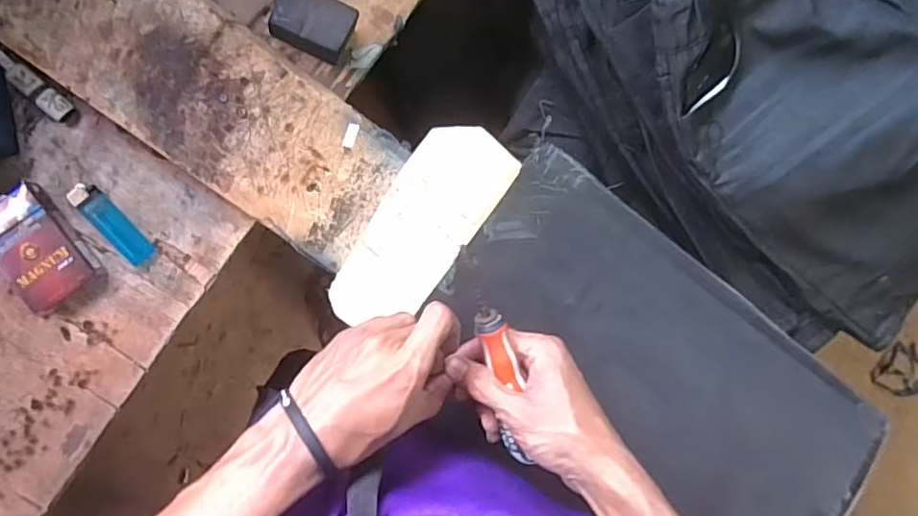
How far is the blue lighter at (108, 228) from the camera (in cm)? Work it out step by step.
Edges: (74, 186), (151, 264)
Physical size ≈ 9.2 cm
Size in the image = √((151 − 74)² + (264 − 186)²) = 110 px
Focal length ≈ 570 px
Distance from the camera = focal length × physical size ÷ size in the image = 570 × 9.2 ÷ 110 = 47.7 cm
